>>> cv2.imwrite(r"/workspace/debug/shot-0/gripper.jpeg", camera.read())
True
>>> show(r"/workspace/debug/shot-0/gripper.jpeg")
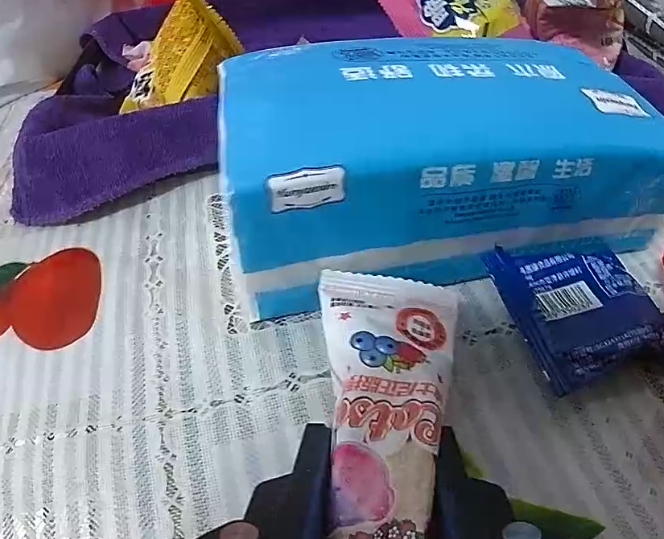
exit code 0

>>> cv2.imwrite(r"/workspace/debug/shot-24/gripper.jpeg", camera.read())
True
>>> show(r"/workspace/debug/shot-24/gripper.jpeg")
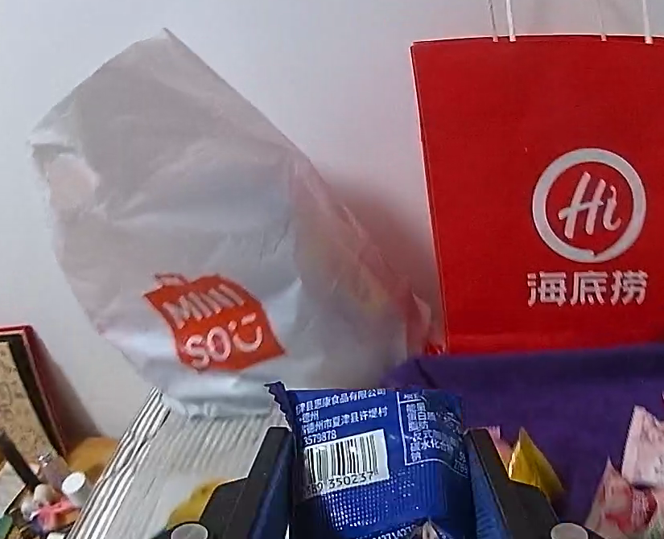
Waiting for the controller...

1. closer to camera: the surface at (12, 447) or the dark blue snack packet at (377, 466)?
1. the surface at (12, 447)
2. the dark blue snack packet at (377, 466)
2. the dark blue snack packet at (377, 466)
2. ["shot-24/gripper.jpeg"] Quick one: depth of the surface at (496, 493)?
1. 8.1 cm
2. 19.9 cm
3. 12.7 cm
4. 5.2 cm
1. 8.1 cm
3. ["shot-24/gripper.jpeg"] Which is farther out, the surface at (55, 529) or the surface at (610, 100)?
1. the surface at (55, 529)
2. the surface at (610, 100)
1. the surface at (55, 529)
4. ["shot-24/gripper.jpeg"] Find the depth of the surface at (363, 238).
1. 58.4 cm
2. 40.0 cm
2. 40.0 cm
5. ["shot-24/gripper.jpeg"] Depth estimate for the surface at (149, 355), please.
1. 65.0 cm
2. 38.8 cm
2. 38.8 cm
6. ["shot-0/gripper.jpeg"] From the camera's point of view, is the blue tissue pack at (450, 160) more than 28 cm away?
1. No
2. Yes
1. No
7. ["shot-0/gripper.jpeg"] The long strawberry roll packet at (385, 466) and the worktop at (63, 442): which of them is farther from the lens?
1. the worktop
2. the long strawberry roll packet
1. the worktop
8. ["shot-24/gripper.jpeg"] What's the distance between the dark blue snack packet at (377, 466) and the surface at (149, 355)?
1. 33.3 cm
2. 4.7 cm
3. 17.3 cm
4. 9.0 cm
1. 33.3 cm
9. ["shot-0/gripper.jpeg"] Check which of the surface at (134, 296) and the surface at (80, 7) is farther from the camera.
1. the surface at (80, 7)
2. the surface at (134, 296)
1. the surface at (80, 7)
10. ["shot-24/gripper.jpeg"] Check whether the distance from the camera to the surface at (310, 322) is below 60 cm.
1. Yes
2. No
1. Yes
